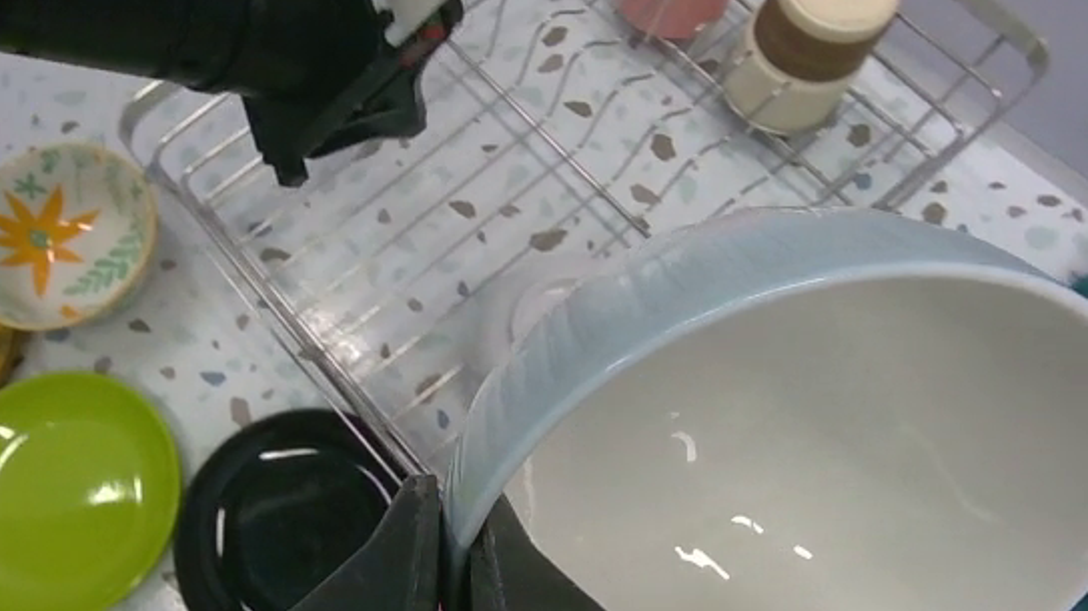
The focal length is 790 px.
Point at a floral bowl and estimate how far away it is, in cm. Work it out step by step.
Pixel: (57, 235)
Edge pixels: (56, 145), (56, 327)
Size in the image = 327 - 145 = 182 px
True size ~ 11.1 cm
Depth = focal length * true size / size in the image = 790 * 11.1 / 182 = 48.2 cm
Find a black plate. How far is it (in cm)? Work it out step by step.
Pixel: (293, 491)
Edge pixels: (180, 594), (357, 437)
Size in the image = sqrt((357 - 180)**2 + (594 - 437)**2) = 237 px
True size ~ 13.1 cm
Depth = focal length * true size / size in the image = 790 * 13.1 / 237 = 43.7 cm
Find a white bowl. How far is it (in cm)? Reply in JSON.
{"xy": [796, 431], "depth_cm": 16.6}
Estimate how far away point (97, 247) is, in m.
0.507
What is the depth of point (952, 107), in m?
0.521
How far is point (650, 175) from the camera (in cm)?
51.7
